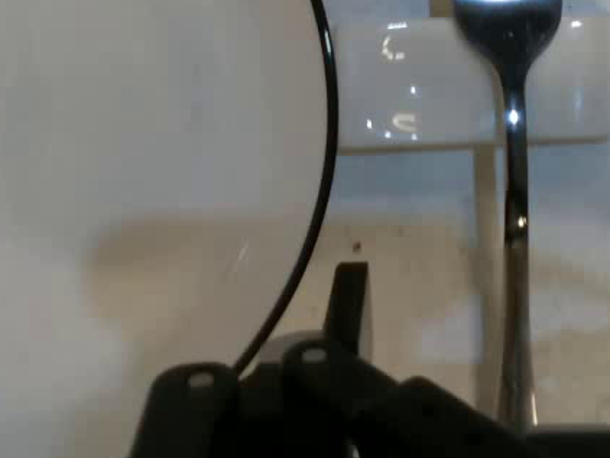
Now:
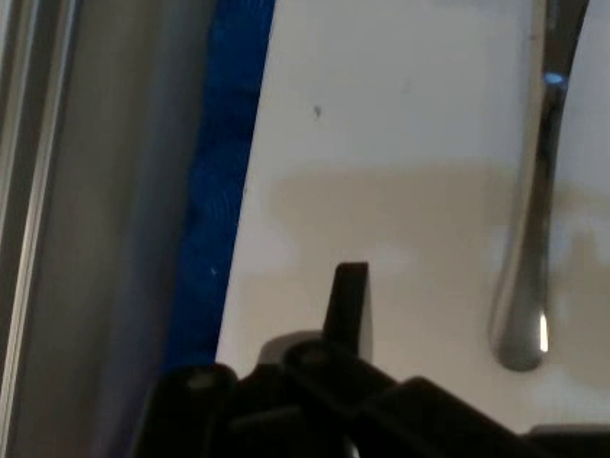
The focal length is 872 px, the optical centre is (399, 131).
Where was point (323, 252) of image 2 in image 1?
out of view
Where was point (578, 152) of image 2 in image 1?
out of view
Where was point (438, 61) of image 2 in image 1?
out of view
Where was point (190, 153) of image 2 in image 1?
out of view
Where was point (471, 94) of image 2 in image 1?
out of view
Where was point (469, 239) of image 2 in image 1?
out of view
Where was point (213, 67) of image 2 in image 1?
out of view
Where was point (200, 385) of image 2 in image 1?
on the gripper
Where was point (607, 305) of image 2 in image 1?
out of view
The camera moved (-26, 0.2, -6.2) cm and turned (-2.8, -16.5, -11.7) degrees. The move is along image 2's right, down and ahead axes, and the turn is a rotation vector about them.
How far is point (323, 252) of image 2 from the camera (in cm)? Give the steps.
Same point in image 1: out of view, so can't triangulate
Depth: about 36.3 cm
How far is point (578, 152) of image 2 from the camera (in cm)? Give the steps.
Same point in image 1: out of view, so can't triangulate
Depth: about 33.8 cm
